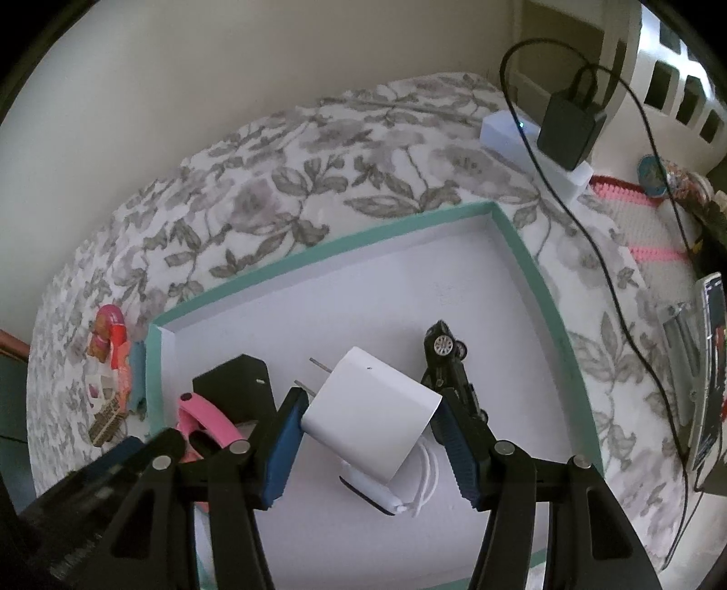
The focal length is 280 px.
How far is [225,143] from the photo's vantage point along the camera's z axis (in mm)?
312

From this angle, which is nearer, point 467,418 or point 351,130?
point 467,418

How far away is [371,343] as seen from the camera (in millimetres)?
179

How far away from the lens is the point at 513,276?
0.174 meters

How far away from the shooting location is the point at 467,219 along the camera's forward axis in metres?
0.179

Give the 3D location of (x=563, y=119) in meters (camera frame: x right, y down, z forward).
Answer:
(0.151, -0.156, 0.134)

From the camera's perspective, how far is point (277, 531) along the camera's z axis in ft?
0.480

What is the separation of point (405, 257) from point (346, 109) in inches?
9.76

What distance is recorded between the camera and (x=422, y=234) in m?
0.186

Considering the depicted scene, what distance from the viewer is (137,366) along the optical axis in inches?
7.74

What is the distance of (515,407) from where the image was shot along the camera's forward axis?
150mm

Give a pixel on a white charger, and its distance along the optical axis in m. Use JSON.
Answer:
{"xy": [373, 424], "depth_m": 0.097}

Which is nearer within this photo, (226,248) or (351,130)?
(226,248)

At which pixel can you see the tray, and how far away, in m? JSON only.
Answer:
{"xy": [527, 268], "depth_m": 0.157}

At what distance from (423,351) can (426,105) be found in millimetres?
299

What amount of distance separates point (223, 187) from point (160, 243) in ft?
0.338

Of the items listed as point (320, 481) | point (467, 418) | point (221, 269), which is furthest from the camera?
point (221, 269)

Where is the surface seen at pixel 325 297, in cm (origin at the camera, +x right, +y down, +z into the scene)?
(-3.0, -1.6, 19.5)

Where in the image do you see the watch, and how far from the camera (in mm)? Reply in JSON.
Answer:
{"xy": [209, 417], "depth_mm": 139}

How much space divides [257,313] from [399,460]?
15.6 cm

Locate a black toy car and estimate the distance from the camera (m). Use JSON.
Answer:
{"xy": [448, 368], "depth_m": 0.136}
